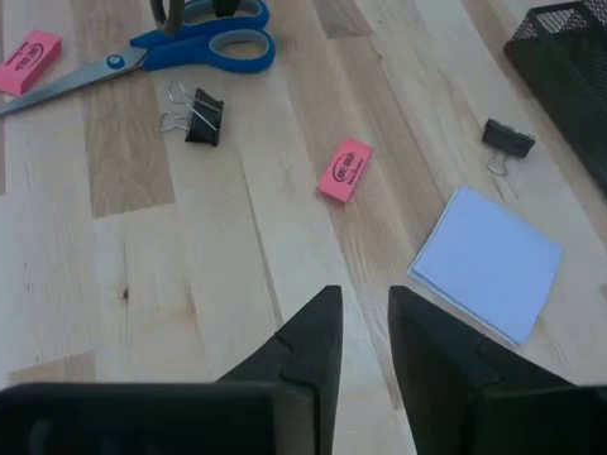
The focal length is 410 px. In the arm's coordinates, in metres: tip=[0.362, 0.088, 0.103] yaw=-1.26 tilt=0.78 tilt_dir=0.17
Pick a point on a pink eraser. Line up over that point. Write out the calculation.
Pink eraser: at (15, 75)
Spot straight below the gripper: (315, 354)
Error right in the picture ≈ -0.192 m
Error up in the picture ≈ 0.164 m
Picture right, in the arm's axes = (cos(yaw), sin(yaw)) = (cos(-1.26), sin(-1.26)) = (0.306, -0.952)
Picture up, in the arm's axes = (-sin(yaw), cos(yaw)) = (0.952, 0.306)
Move = error right × picture right + error up × picture up = -0.192 × (0.306, -0.952) + 0.164 × (0.952, 0.306) = (0.097, 0.233) m
Goal = tip + move = (0.362, 0.088) + (0.097, 0.233) = (0.459, 0.321) m
Length of the move = √(0.097² + 0.233²) = 0.252 m
Lined up to begin with (within 0.02 m)? 0.252 ≥ 0.02, so no
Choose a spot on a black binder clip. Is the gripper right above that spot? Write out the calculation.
Black binder clip: at (201, 124)
Spot straight below the gripper: (315, 354)
Error right in the picture ≈ -0.074 m
Error up in the picture ≈ 0.134 m
Picture right, in the arm's axes = (cos(yaw), sin(yaw)) = (cos(-1.26), sin(-1.26)) = (0.306, -0.952)
Picture up, in the arm's axes = (-sin(yaw), cos(yaw)) = (0.952, 0.306)
Move = error right × picture right + error up × picture up = -0.074 × (0.306, -0.952) + 0.134 × (0.952, 0.306) = (0.105, 0.111) m
Goal = tip + move = (0.362, 0.088) + (0.105, 0.111) = (0.467, 0.199) m
Length of the move = √(0.105² + 0.111²) = 0.153 m
Lined up (within 0.02 m)? 0.153 ≥ 0.02, so no
